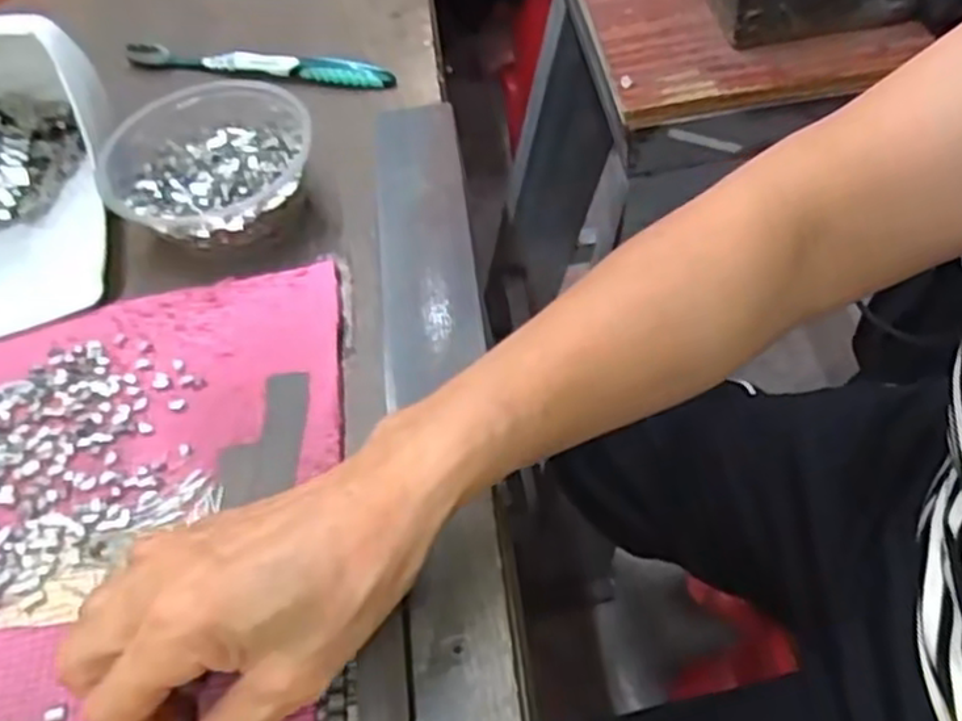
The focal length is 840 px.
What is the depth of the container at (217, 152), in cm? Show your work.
Edges: (97, 159), (309, 159)
Physical size across the view ≈ 11.5 cm
Size in the image = 309 - 97 = 212 px
Distance = focal length * physical size / size in the image = 840 * 11.5 / 212 = 45.6 cm
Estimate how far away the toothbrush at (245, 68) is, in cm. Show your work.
Edges: (126, 56), (395, 78)
Physical size across the view ≈ 17.7 cm
Size in the image = sqrt((395 - 126)^2 + (78 - 56)^2) = 270 px
Distance = focal length * physical size / size in the image = 840 * 17.7 / 270 = 55.1 cm
